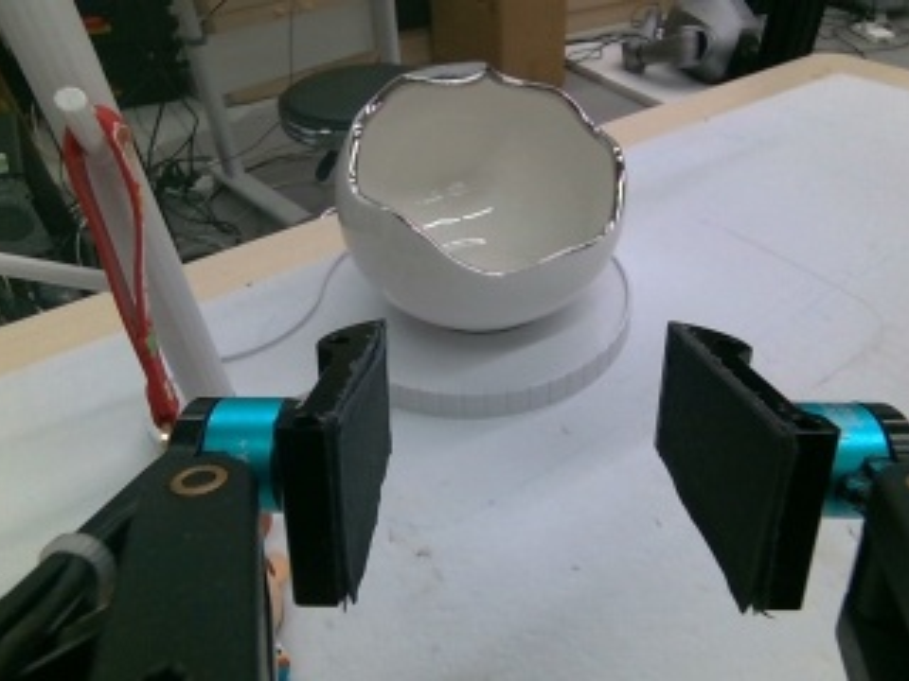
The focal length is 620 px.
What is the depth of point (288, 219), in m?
1.577
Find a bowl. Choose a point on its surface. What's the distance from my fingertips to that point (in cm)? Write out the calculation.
Where the fingertips would meet: pixel (518, 381), depth ≈ 11.4 cm
Bowl: pixel (481, 214), depth ≈ 33.7 cm
Forward = object depth − fingertip depth = 33.7 − 11.4 = 22.3 cm
Right of the fingertips ≈ -0.1 cm
Down from the fingertips ≈ -7.6 cm
Total distance = √(forward² + right² + down²) = √(22.3² + (-0.1)² + (-7.6)²) = 23.6 cm
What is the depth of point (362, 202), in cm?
25.8
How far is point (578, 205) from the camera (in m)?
0.308
